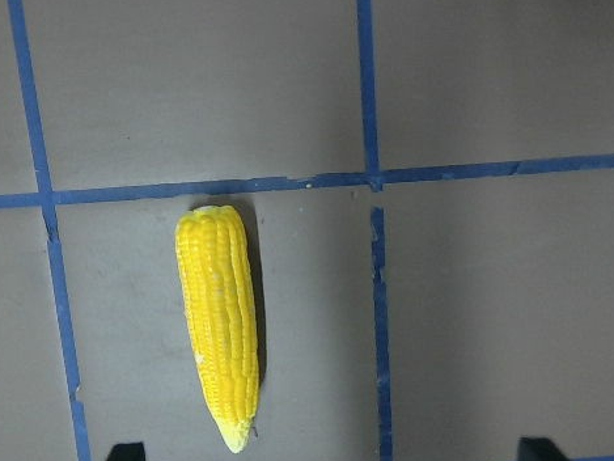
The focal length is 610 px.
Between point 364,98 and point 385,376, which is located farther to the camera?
point 385,376

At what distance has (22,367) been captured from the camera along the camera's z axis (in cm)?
46.5

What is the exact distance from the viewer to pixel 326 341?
0.47 meters

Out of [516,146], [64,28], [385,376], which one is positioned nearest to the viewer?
[64,28]

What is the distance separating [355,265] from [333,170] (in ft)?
0.24

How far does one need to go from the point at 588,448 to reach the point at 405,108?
1.021 ft

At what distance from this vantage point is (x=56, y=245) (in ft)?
1.47

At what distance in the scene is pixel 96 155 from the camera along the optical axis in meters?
0.43

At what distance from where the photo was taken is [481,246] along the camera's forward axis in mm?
459

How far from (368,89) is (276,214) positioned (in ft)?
0.36

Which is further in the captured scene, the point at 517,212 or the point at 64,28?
the point at 517,212

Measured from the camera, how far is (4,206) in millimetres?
439

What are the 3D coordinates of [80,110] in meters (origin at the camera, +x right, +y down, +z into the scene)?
(-0.162, -0.086, 0.428)

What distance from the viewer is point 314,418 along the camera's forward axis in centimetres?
48.3

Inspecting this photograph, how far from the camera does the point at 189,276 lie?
420mm

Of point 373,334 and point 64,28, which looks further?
point 373,334

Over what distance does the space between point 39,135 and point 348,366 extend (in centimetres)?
28.8

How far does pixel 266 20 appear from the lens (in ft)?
1.38

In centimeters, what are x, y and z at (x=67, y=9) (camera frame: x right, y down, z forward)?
(-16.5, -15.3, 41.4)

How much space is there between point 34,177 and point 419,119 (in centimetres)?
28.2

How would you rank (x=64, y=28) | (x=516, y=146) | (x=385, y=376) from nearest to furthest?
(x=64, y=28)
(x=516, y=146)
(x=385, y=376)

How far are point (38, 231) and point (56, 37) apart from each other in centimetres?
14.0

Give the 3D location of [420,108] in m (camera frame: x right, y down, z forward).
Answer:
(0.081, -0.087, 0.437)
